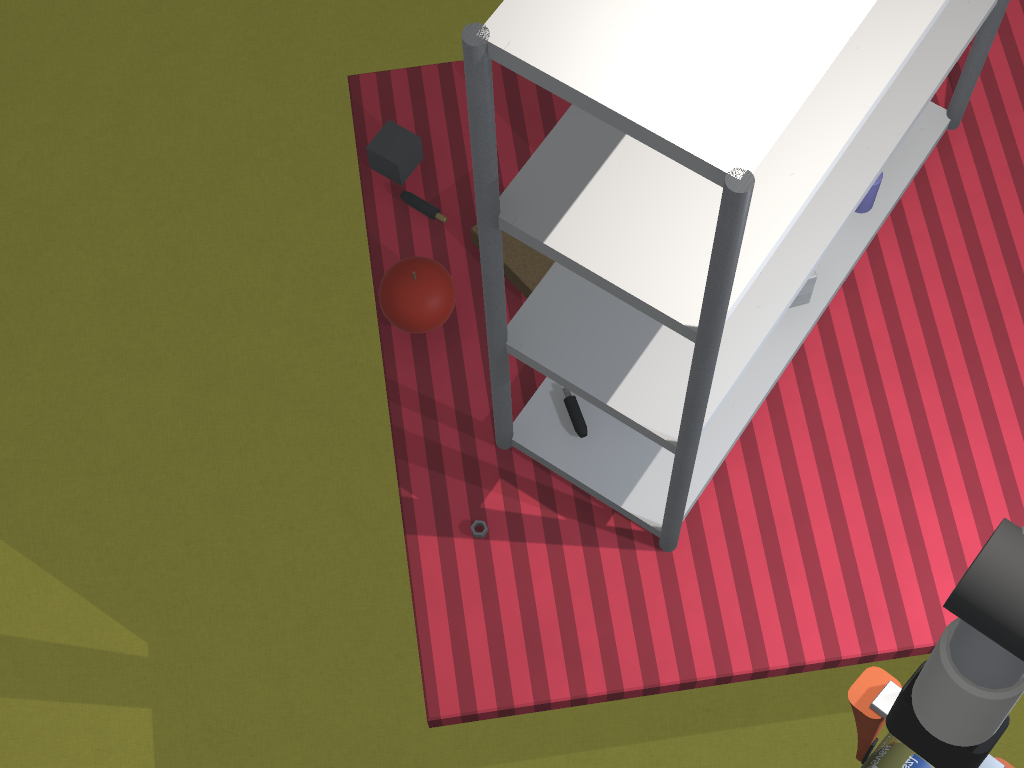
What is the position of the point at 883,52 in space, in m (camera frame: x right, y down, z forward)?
(0.250, -0.223, 1.108)

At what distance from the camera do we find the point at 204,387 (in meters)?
2.288

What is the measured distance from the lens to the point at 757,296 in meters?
1.247

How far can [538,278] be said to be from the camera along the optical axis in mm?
1458

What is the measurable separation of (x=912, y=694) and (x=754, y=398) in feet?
1.432

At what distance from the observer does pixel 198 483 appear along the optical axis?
2.230 metres

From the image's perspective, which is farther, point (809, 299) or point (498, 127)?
point (498, 127)

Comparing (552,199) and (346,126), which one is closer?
(552,199)

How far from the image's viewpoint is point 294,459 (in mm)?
2241

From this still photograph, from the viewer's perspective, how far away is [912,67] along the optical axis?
132.8cm

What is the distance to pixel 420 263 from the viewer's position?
143.0 centimetres

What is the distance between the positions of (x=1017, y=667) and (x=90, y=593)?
1501 mm

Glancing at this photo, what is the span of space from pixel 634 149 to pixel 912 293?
0.486m

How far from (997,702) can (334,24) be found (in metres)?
1.831

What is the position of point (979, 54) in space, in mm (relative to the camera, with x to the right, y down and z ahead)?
(407, -287, 1434)

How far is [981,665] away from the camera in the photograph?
3.077 ft

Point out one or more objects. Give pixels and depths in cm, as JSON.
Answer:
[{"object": "cube", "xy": [395, 152], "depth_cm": 150.4}]

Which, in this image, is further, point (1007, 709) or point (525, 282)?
point (525, 282)
